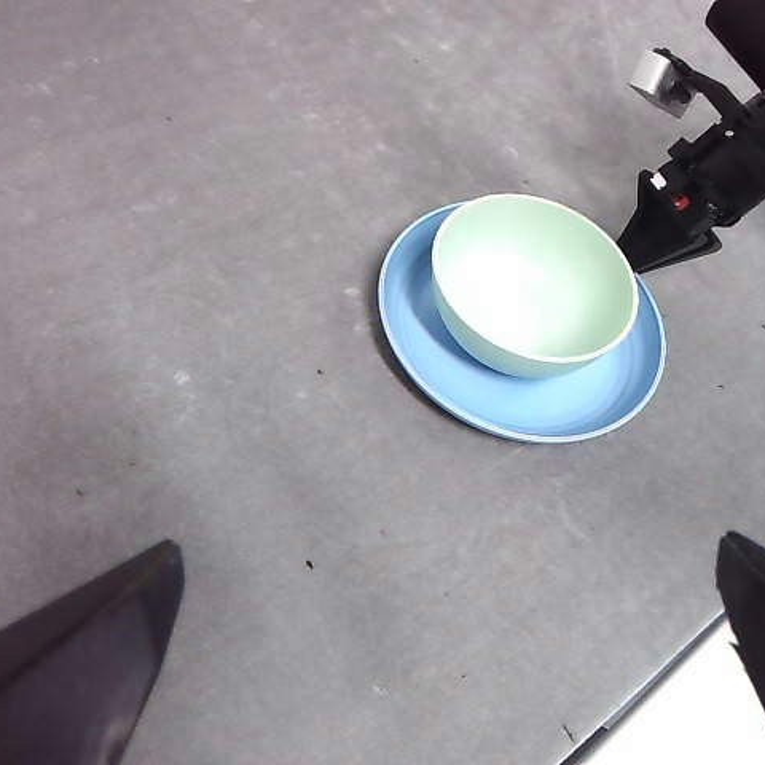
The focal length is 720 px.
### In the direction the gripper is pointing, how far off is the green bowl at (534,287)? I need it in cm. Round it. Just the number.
41

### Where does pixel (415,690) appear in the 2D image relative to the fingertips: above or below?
below

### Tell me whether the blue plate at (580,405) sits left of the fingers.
nope

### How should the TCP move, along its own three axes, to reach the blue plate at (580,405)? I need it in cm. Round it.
right 8, down 11, forward 33

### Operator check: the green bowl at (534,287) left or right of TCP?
right

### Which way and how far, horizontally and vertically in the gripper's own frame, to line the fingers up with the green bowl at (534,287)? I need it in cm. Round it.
right 6, down 5

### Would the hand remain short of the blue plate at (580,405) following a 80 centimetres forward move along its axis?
nope

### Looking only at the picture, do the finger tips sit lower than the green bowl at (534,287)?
yep

